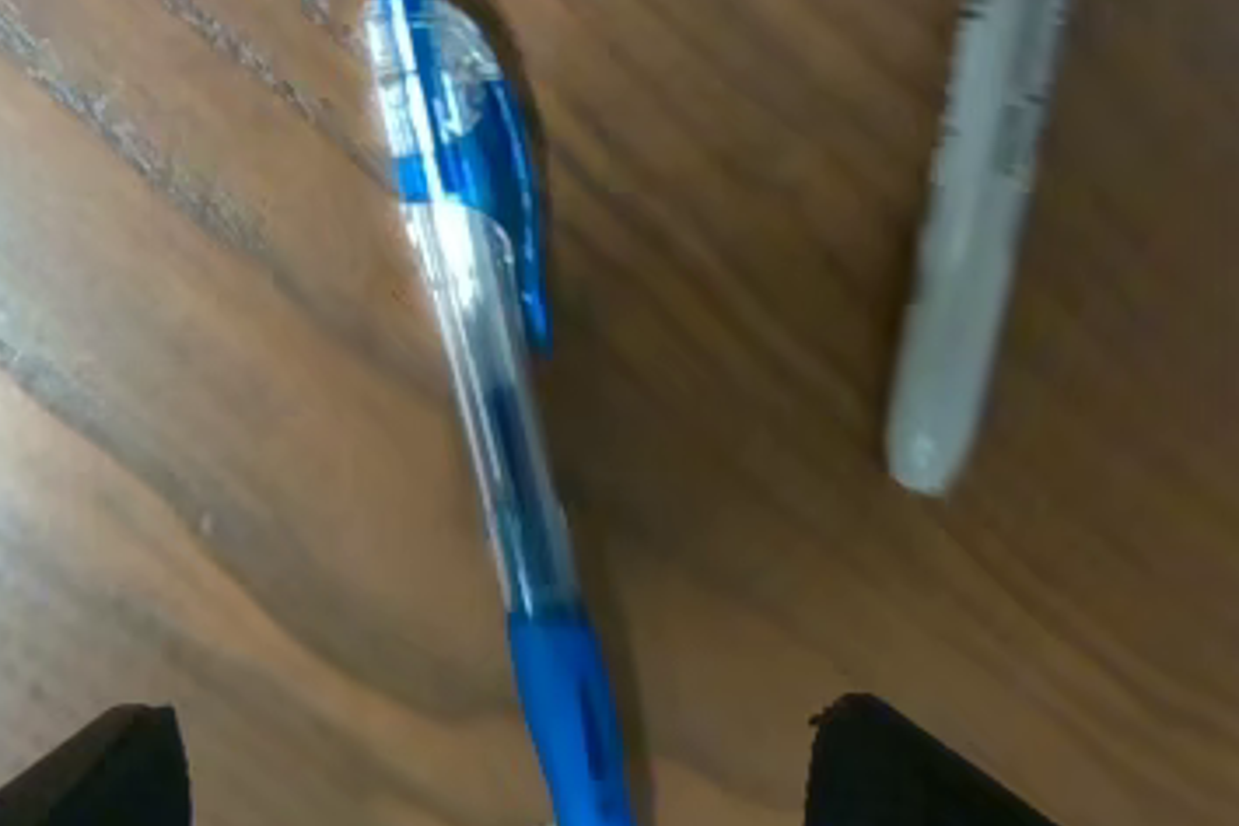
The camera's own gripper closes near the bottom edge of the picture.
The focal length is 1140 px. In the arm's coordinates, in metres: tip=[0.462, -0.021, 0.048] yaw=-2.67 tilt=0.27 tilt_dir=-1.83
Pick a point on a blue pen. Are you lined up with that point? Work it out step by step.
Blue pen: pixel (453, 127)
Spot straight below the gripper: (404, 530)
Offset right in the image ≈ 0.005 m
Offset up in the image ≈ 0.054 m
Image right, in the arm's axes = (cos(yaw), sin(yaw)) = (cos(-2.67), sin(-2.67)) = (-0.891, -0.454)
Image up, in the arm's axes = (-sin(yaw), cos(yaw)) = (0.454, -0.891)
Move = offset right × image right + offset up × image up = 0.005 × (-0.891, -0.454) + 0.054 × (0.454, -0.891) = (0.020, -0.050) m
Target = tip + move = (0.462, -0.021) + (0.020, -0.050) = (0.482, -0.071) m
Length of the move = √(0.020² + (-0.050)²) = 0.054 m
Lined up (within 0.02 m)? 0.054 ≥ 0.02, so no
